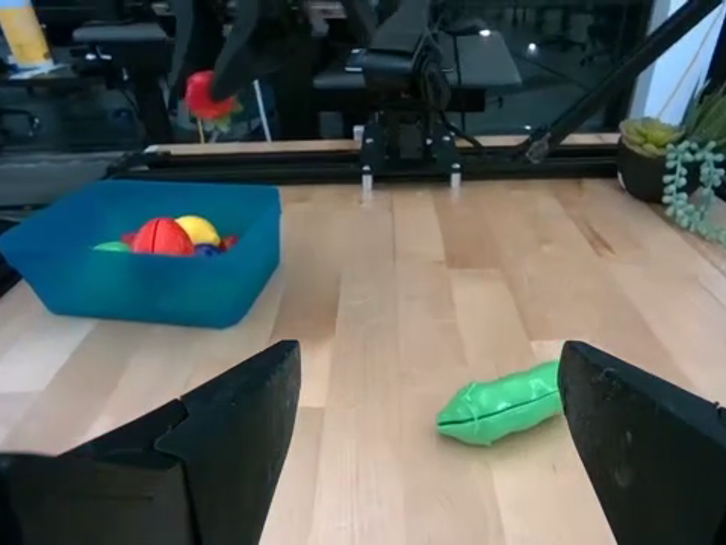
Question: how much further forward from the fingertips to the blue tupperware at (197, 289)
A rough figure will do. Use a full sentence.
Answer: Measured along the approach axis, the fingertips are short of the blue tupperware by 9 inches.

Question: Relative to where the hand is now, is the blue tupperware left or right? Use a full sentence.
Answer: The blue tupperware is positioned to the gripper's left.

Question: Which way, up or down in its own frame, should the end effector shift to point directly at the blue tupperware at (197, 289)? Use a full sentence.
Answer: In the gripper's own frame, the vertical direction toward the blue tupperware at (197, 289) is down.

